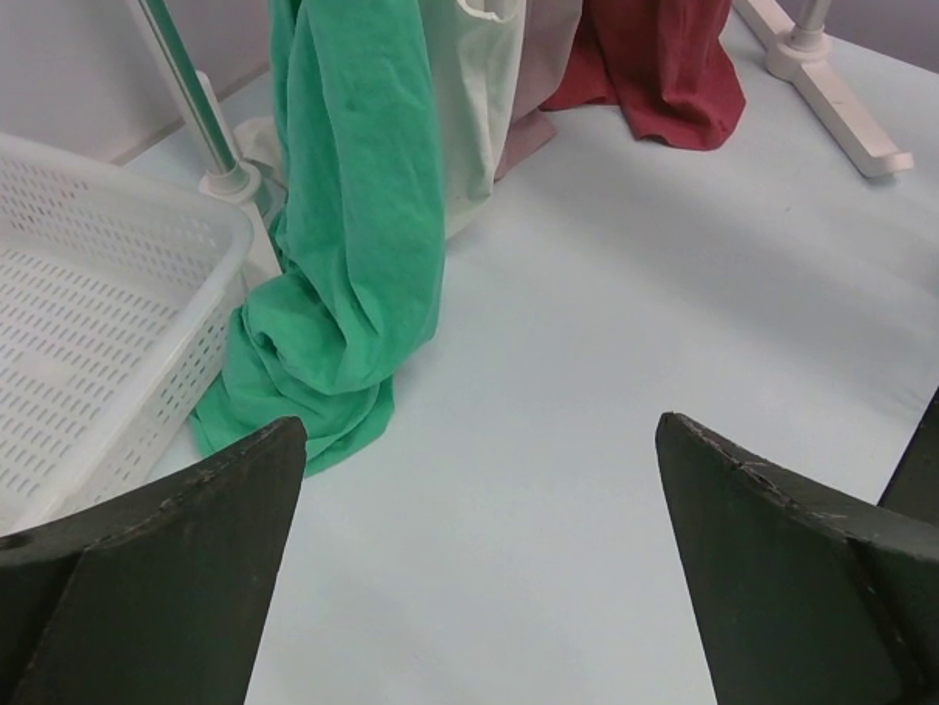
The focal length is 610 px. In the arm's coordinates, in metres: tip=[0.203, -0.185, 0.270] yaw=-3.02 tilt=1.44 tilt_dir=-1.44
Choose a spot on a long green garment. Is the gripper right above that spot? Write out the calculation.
Long green garment: pixel (320, 337)
Where the gripper would land: (503, 612)
Gap right in the picture ~ -0.117 m
Gap up in the picture ~ 0.160 m
Picture right, in the arm's axes = (cos(yaw), sin(yaw)) = (cos(-3.02), sin(-3.02)) = (-0.993, -0.121)
Picture up, in the arm's axes = (-sin(yaw), cos(yaw)) = (0.121, -0.993)
Move = gap right * picture right + gap up * picture up = -0.117 * (-0.993, -0.121) + 0.160 * (0.121, -0.993) = (0.136, -0.145) m
New position = tip + move = (0.203, -0.185) + (0.136, -0.145) = (0.339, -0.330) m
Length of the move = sqrt(0.136**2 + (-0.145)**2) = 0.199 m
Lined up (within 0.02 m)? 0.199 >= 0.02, so no
